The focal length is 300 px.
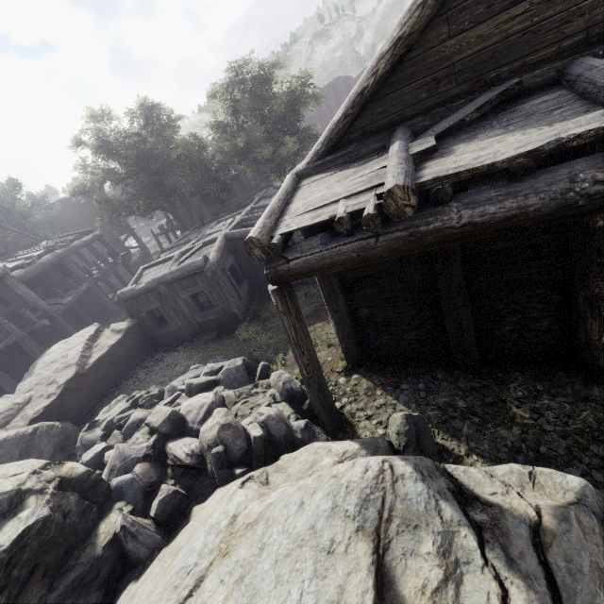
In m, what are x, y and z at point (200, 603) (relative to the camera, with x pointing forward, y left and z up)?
(3.37, 1.13, -3.37)

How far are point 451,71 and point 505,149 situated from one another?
6.93 feet

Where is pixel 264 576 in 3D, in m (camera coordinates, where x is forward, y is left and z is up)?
(3.28, 0.40, -2.98)

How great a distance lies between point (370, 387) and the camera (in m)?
7.15

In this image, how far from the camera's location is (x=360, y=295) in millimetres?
7012

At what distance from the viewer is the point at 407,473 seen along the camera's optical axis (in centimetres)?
365

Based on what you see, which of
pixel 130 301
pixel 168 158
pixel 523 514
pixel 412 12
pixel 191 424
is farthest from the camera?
pixel 168 158

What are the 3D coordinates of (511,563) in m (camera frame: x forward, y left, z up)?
(2.98, -2.07, -2.58)

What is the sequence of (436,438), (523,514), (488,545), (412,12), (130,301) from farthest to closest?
1. (130,301)
2. (436,438)
3. (412,12)
4. (523,514)
5. (488,545)

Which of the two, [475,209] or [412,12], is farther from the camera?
[412,12]

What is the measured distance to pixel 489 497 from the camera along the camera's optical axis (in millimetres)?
3525

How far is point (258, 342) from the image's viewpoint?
35.6 feet

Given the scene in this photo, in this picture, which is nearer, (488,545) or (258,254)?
(488,545)

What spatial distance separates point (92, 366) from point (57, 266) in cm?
1655

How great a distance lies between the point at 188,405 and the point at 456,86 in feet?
26.3

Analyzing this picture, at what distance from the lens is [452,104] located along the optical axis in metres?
4.68

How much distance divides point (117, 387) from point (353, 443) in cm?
1051

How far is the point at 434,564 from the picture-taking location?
119 inches

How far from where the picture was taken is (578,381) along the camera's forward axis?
561 centimetres

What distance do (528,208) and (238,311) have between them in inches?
406

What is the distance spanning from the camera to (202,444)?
6043 mm

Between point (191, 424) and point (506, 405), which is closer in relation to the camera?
point (506, 405)

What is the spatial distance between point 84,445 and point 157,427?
2.78 meters
